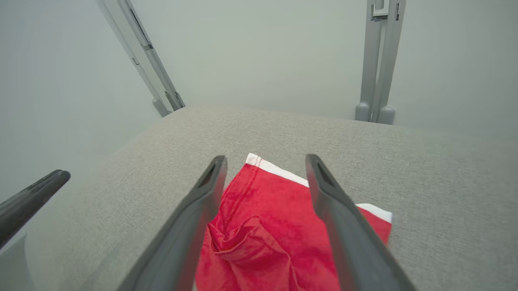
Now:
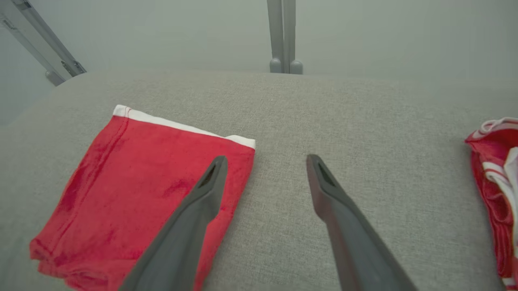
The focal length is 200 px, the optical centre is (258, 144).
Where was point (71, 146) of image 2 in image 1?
[184, 177]
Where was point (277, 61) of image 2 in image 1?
[365, 106]
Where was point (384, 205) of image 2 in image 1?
out of view
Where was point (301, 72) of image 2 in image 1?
[393, 119]
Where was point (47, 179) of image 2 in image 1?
[162, 206]
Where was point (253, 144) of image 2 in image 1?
[390, 218]
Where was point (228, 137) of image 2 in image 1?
[362, 206]
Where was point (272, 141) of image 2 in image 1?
[399, 211]
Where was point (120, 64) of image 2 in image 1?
[209, 97]
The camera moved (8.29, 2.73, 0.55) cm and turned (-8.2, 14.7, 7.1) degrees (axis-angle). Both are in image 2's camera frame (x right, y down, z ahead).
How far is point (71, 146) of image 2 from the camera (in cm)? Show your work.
Same point in image 1: (184, 177)
Lens distortion: too large to triangulate
Estimated depth ~ 30.1 cm
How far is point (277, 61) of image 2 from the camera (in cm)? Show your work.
Same point in image 1: (365, 106)
Lens distortion: small
Without the rotation = (365, 106) rotated by (8.2, -14.7, -7.1) degrees = (302, 71)
Parallax in x = 302 - 277 = 25 px
Pixels from centre = 302 - 258 = 44 px
Depth = (focal length * move right - pixels from centre * move ahead) / parallax = (200 * 8.29 - 44 * 0.55) / 25 = (1658 - 24.2) / 25 = 1633.8 / 25 = 65.4 cm
